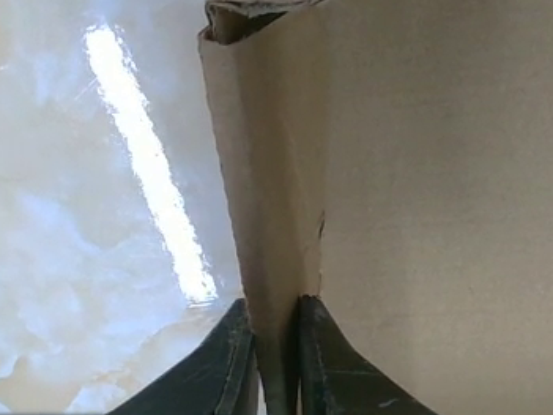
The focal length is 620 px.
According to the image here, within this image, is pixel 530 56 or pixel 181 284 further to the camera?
pixel 181 284

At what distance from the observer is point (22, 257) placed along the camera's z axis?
0.19m

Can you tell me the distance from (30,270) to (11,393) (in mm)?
58

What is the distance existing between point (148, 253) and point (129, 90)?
0.164 feet

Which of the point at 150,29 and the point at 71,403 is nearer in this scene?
the point at 150,29

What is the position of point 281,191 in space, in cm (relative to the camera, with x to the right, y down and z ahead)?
(0.1, -0.3, 13.8)

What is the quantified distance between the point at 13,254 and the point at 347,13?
126 mm

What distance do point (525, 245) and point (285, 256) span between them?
72 millimetres

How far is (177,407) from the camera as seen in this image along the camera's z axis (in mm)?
82

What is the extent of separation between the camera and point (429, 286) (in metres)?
0.18

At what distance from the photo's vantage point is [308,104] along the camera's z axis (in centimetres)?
15.7

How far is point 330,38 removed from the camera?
5.95 inches

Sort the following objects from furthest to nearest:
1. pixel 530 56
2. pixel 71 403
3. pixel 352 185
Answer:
pixel 71 403, pixel 352 185, pixel 530 56

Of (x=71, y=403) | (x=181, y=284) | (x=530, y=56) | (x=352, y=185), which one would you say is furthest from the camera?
(x=71, y=403)

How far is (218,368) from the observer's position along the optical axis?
98 millimetres

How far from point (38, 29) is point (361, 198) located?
3.76 inches

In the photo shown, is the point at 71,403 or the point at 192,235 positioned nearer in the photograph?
the point at 192,235

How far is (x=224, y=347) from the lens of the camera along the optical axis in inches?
4.27

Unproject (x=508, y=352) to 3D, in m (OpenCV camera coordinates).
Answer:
(0.070, 0.044, 0.184)

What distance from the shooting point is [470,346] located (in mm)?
185

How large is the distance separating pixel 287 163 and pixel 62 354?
0.12 m

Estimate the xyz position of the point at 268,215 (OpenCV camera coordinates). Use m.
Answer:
(-0.002, 0.002, 0.125)

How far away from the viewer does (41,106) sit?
6.68 inches
